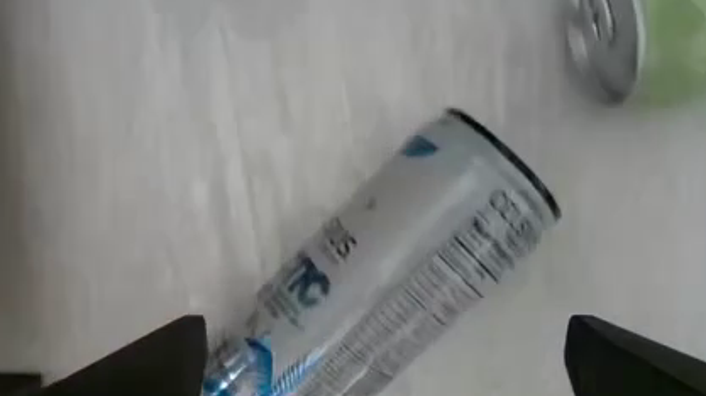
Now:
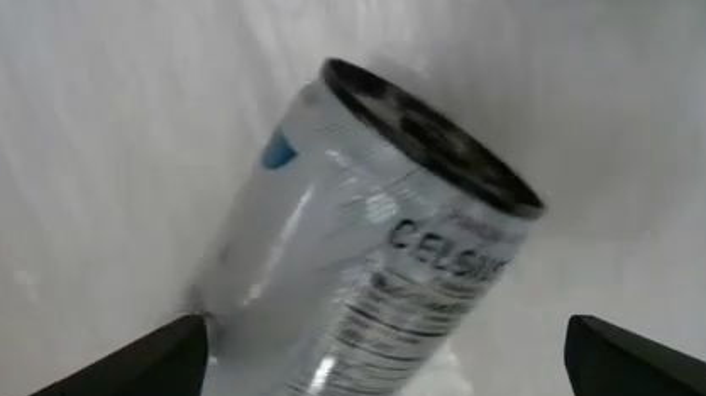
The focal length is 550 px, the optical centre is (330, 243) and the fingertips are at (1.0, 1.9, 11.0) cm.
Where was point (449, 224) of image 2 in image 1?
[521, 200]
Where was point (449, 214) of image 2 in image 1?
[523, 194]
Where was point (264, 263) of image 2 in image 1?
[400, 208]
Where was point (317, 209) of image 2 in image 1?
[446, 177]
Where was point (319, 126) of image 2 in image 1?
[452, 135]
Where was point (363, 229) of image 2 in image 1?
[475, 191]
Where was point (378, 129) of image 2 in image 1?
[490, 140]
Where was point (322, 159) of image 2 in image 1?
[455, 151]
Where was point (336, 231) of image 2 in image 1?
[457, 190]
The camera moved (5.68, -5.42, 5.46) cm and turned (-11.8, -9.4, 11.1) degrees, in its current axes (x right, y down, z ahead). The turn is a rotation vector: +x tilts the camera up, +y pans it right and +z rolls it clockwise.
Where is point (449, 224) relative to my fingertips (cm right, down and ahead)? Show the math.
In image 1: (521, 200)
Lens distortion: small
With the camera's turn undone = (521, 200) rotated by (11.8, 9.4, -11.1) degrees = (616, 24)
Shift in y = 24 − 224 = -200 px
Pixels from centre = 24 − 243 = -219 px
Depth = (focal length × move down − pixels from centre × move ahead) / shift = (550 × (-5.42) − (-219) × 5.46) / (-200) = (-2981 − (-1195.74)) / (-200) = -1785.26 / (-200) = 8.9 cm
Right of the camera = (x − centre x) × depth / focal length = (449 − 330) × 8.9 / 550 = 1.9 cm
Down from the camera = (y − centre y) × depth / focal length = (224 − 243) × 8.9 / 550 = -0.3 cm
From the fingertips = (right, down, depth) − fingertips = (1.9, -0.3, 8.9) − (1.0, 1.9, 11.0) = (0.9, -2.2, -2.1) cm
Between the fingers? no
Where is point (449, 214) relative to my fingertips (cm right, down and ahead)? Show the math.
In image 1: (523, 194)
Lens distortion: small
With the camera's turn undone = (523, 194) rotated by (11.8, 9.4, -11.1) degrees = (617, 17)
Shift in y = 17 − 214 = -197 px
Pixels from centre = 17 − 243 = -226 px
Depth = (focal length × move down − pixels from centre × move ahead) / shift = (550 × (-5.42) − (-226) × 5.46) / (-197) = (-2981 − (-1233.96)) / (-197) = -1747.04 / (-197) = 8.9 cm
Right of the camera = (x − centre x) × depth / focal length = (449 − 330) × 8.9 / 550 = 1.9 cm
Down from the camera = (y − centre y) × depth / focal length = (214 − 243) × 8.9 / 550 = -0.5 cm
From the fingertips = (right, down, depth) − fingertips = (1.9, -0.5, 8.9) − (1.0, 1.9, 11.0) = (0.9, -2.4, -2.1) cm
Between the fingers? no
